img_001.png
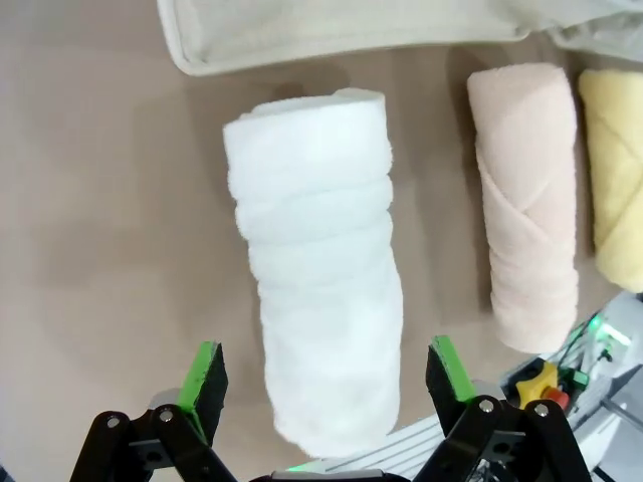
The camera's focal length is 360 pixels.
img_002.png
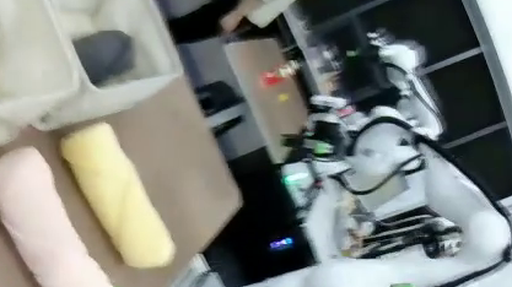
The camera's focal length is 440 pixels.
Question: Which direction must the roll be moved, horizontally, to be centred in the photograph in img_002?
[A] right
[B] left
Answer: [A] right

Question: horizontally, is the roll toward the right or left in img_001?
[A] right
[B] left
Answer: [A] right

